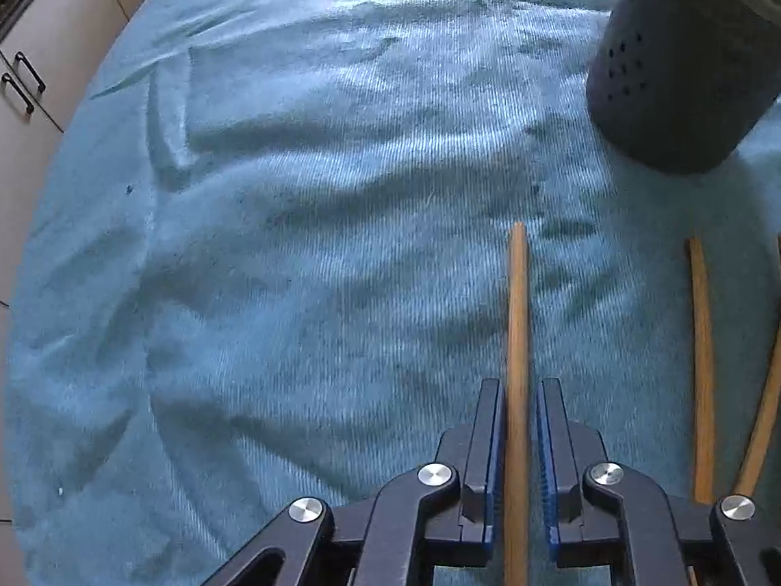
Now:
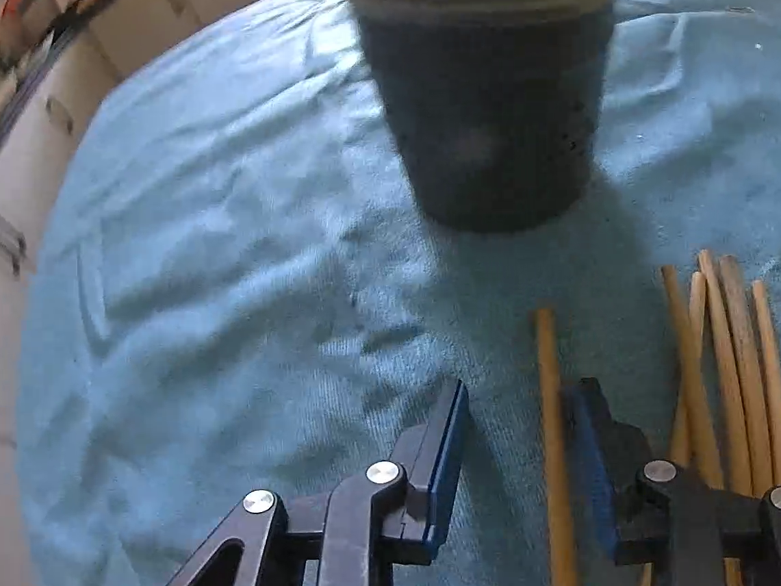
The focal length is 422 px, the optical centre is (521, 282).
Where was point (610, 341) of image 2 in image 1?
[736, 280]
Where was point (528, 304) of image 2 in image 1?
[682, 233]
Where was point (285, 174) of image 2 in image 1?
[453, 57]
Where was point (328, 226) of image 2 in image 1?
[507, 115]
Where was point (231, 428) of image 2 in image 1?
[367, 284]
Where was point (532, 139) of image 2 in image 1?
[736, 108]
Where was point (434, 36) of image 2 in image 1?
[737, 13]
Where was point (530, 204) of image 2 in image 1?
[699, 155]
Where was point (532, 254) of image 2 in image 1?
[686, 195]
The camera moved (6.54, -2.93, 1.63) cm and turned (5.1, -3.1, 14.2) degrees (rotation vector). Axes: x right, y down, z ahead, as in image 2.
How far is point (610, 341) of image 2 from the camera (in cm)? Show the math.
In image 1: (736, 280)
Lens distortion: too large to triangulate
Depth: about 13.5 cm
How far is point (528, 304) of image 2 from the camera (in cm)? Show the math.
In image 1: (682, 233)
Lens distortion: too large to triangulate
Depth: about 14.1 cm
